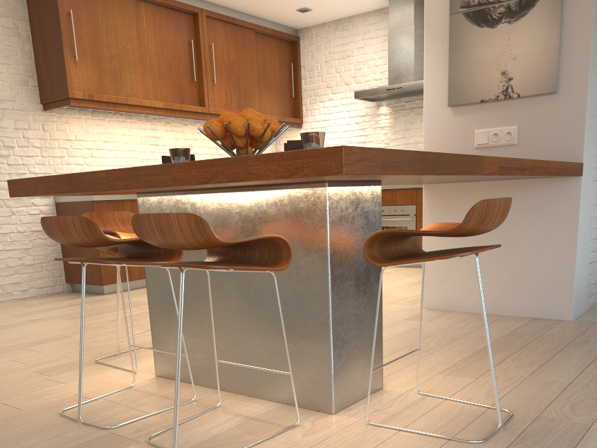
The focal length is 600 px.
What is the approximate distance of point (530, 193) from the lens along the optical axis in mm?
3766

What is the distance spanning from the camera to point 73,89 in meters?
5.58

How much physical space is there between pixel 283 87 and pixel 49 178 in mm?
5778

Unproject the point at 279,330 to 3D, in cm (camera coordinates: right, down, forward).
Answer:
(-7, 41, 230)

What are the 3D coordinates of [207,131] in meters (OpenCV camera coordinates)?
(-0.35, -0.35, 2.48)

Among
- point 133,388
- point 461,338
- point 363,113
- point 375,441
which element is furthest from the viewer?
point 363,113

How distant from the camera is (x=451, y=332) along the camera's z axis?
344 cm

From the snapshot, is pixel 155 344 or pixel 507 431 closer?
pixel 507 431

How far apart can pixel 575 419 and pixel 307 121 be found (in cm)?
646

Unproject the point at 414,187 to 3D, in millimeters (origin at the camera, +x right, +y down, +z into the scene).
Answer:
(1220, -364, 6581)

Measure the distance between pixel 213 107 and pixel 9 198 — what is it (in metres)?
2.40

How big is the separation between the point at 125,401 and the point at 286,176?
4.26 feet

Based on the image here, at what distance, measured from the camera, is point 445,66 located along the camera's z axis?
13.4 feet

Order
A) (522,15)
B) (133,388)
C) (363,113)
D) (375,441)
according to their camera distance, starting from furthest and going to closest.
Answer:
1. (363,113)
2. (522,15)
3. (133,388)
4. (375,441)

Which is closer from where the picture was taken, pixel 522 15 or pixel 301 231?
pixel 301 231

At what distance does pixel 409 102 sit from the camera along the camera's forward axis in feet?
23.8

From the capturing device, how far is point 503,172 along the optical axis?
254 cm

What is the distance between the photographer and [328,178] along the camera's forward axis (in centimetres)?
183

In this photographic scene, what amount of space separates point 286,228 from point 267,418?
71 centimetres

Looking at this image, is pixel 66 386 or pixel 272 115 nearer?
pixel 66 386

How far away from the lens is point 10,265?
17.8 ft

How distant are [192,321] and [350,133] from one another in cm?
547

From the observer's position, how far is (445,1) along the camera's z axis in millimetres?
4064
